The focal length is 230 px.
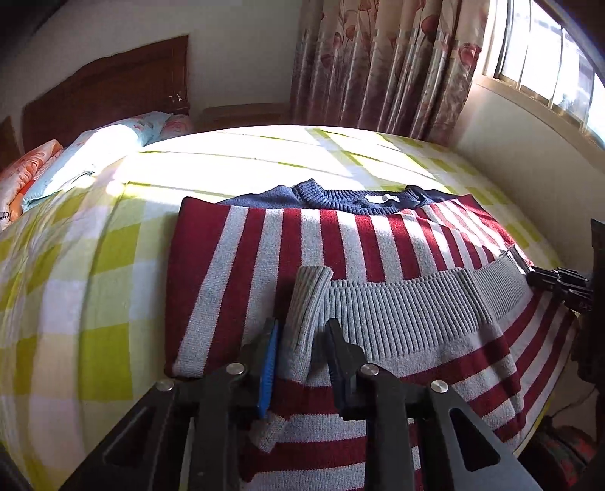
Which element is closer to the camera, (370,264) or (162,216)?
(370,264)

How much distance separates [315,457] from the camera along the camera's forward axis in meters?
0.085

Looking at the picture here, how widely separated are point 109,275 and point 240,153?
229 mm

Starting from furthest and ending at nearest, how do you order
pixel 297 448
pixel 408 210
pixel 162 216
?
pixel 408 210, pixel 162 216, pixel 297 448

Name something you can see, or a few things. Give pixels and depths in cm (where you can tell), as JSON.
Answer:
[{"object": "red-and-white striped sweater", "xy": [378, 246], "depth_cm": 17.7}, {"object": "yellow-green checked cover", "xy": [95, 283]}, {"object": "window", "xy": [548, 57]}, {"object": "flowered curtain", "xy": [378, 68]}, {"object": "dark wooden headboard", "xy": [114, 98]}]

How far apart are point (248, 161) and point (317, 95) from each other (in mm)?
1126

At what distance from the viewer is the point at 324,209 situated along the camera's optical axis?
201mm

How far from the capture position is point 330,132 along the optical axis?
1.268ft

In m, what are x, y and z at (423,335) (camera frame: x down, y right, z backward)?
(0.046, 0.077, -0.128)

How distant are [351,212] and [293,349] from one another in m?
0.147

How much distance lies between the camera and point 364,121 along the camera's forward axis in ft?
2.557

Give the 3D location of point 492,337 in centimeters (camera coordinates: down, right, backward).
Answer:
(5.6, 14.4, -12.6)

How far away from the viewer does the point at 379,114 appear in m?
0.695

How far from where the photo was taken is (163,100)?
3.255ft

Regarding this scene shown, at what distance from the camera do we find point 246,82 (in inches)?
46.35

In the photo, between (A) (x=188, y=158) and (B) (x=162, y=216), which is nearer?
(B) (x=162, y=216)

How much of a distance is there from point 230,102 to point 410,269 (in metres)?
1.662

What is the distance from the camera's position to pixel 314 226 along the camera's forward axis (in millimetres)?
185
